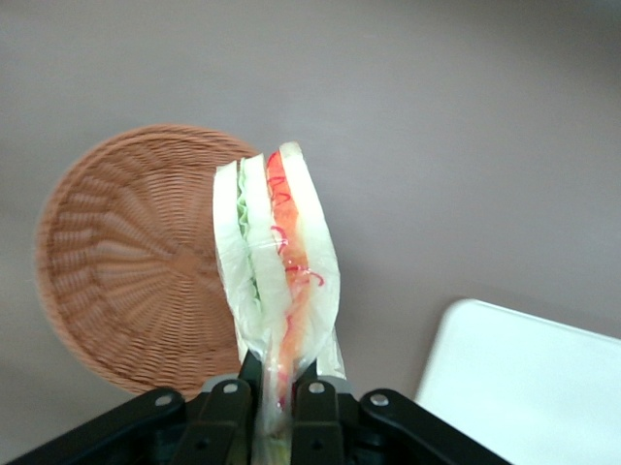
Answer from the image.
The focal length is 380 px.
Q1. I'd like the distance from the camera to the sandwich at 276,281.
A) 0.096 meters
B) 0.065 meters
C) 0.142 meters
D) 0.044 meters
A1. C

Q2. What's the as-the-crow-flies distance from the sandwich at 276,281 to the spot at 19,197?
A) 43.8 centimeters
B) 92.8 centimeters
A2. A

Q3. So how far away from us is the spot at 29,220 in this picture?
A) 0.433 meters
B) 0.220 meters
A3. A

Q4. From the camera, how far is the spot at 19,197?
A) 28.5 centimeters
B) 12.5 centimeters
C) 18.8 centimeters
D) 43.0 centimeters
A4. D

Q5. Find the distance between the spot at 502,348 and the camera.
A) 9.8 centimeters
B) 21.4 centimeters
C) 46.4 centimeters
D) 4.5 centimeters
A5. C

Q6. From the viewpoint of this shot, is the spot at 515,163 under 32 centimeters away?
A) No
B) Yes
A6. A

